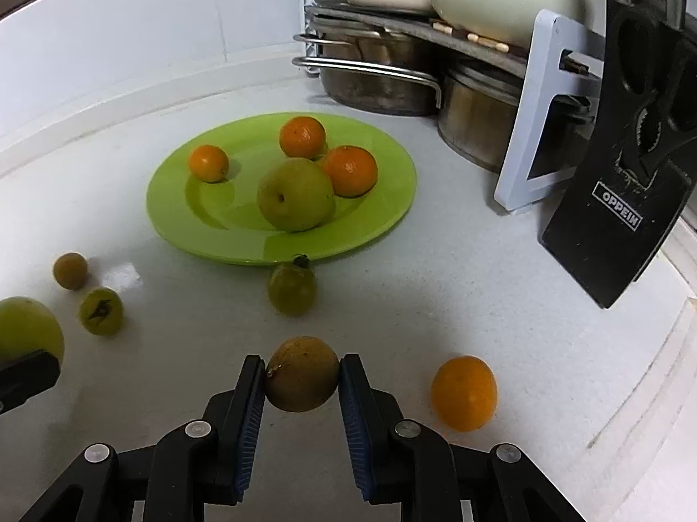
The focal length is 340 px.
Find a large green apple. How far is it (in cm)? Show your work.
Position in the image: (295, 197)
Opposite edges: (265, 217), (326, 175)
Span in pixels = √((326 − 265)² + (217 − 175)²) = 74 px
Real span ≈ 4.7 cm
Depth = focal length × real span / span in pixels = 340 × 4.7 / 74 = 21.6 cm
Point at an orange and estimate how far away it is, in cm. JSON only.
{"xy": [464, 385], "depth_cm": 13.4}
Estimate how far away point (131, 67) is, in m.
0.399
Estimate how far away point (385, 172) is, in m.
0.265
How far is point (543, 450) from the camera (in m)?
0.128
